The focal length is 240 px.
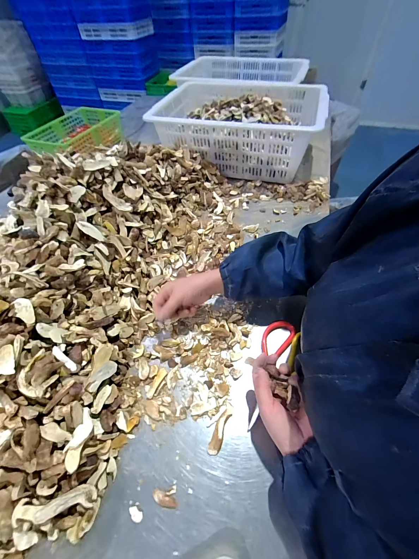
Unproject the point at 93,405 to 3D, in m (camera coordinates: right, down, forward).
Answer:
(-0.178, 0.194, 0.370)

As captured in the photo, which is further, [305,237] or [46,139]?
[46,139]

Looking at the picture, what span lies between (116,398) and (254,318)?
0.29m

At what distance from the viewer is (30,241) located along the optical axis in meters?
0.41

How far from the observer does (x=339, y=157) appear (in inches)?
56.89

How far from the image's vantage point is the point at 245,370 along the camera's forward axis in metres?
0.44

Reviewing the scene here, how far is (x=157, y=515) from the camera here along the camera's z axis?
322mm

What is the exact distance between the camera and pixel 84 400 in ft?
1.18

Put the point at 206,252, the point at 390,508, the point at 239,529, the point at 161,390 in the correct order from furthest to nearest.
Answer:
the point at 206,252
the point at 161,390
the point at 239,529
the point at 390,508

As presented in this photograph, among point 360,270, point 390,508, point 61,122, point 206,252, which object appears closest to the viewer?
point 390,508

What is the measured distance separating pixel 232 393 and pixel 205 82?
113.8cm

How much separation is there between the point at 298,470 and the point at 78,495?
0.29 metres

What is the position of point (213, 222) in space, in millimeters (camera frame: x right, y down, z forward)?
(10, -161, 679)

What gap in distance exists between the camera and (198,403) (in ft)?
1.31

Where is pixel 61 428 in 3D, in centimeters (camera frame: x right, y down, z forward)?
(-20.7, 20.8, 33.6)

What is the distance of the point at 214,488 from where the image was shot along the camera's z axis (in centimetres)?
33.9

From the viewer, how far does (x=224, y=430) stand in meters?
0.38

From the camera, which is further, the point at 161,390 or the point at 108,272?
the point at 108,272

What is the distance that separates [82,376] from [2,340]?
121mm

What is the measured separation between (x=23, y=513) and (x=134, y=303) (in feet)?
1.07

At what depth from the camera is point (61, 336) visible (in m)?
0.37

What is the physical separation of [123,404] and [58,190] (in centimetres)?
43.3

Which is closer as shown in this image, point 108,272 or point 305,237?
point 305,237
